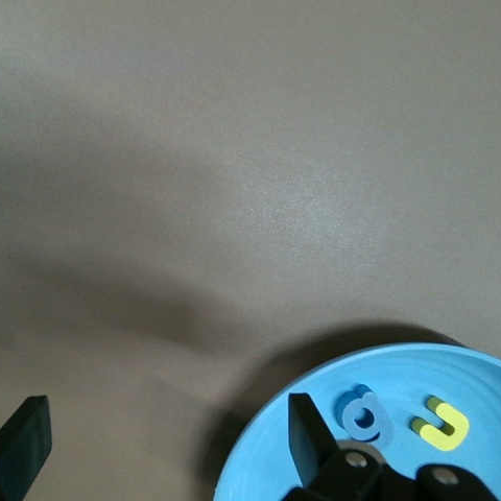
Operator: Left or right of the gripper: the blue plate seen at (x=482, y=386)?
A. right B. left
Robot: A.
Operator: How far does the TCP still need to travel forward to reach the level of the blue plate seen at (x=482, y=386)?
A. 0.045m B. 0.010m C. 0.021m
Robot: A.
